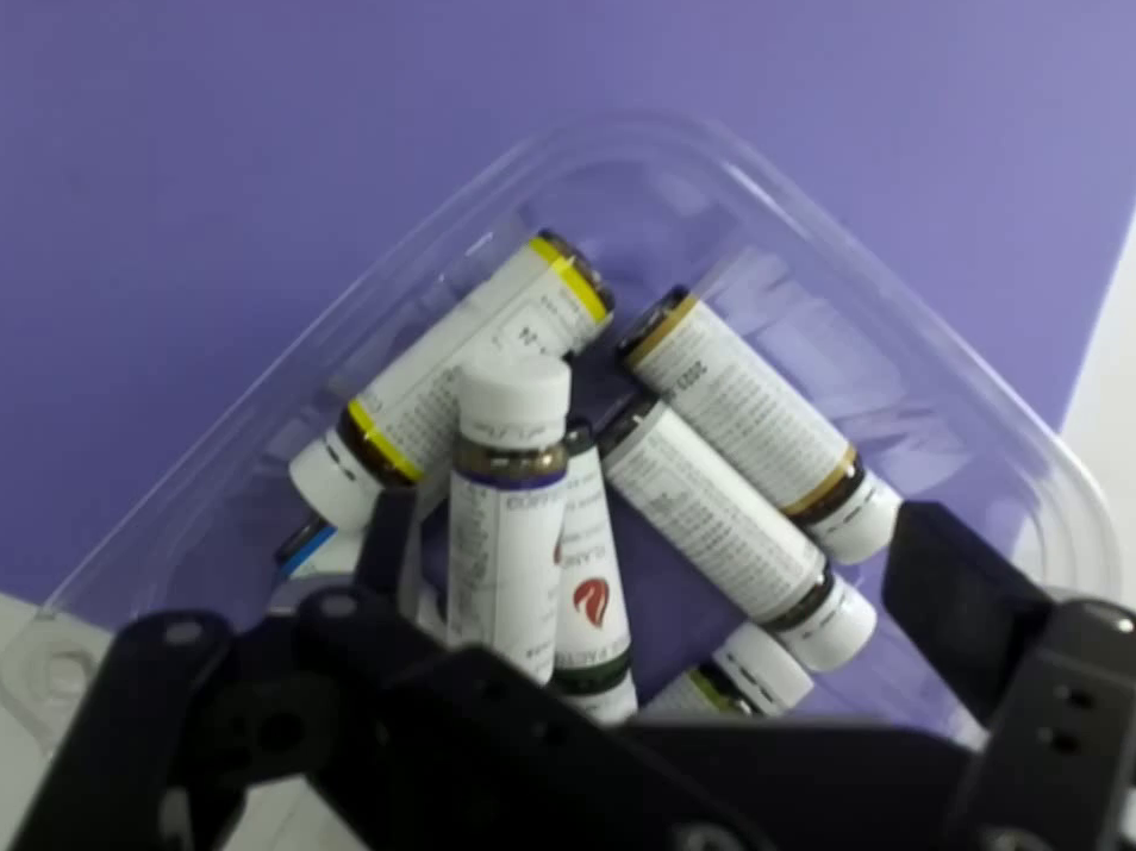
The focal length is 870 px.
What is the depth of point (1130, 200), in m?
0.229
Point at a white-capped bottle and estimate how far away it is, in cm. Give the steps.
Location: (673, 477)
Opposite edges: (612, 420), (857, 651)
Size in pixels = sqrt((857 - 612)^2 + (651 - 420)^2) = 337 px
Real size ≈ 7.9 cm
Distance = focal length * real size / size in pixels = 870 * 7.9 / 337 = 20.4 cm
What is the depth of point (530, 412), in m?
0.169
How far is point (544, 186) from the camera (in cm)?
23.0
